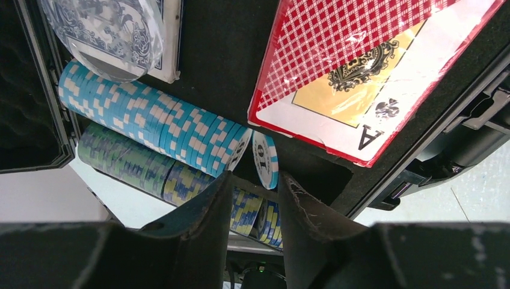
How far must you still advance to be level with the blue-and-white striped poker chip near (264, 149)? -> About 0.009 metres.
